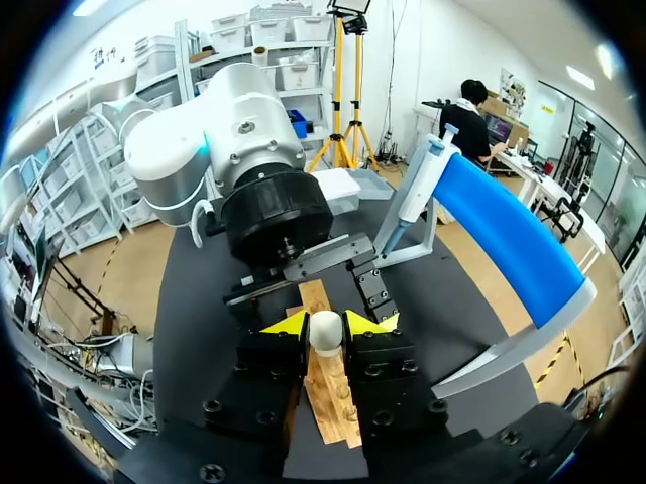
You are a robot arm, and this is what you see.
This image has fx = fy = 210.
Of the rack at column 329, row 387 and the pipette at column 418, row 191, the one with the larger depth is the pipette.
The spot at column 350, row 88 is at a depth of one hundred eighty-six centimetres.
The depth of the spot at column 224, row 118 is seventeen centimetres.
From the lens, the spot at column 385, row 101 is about two hundred eight centimetres away.
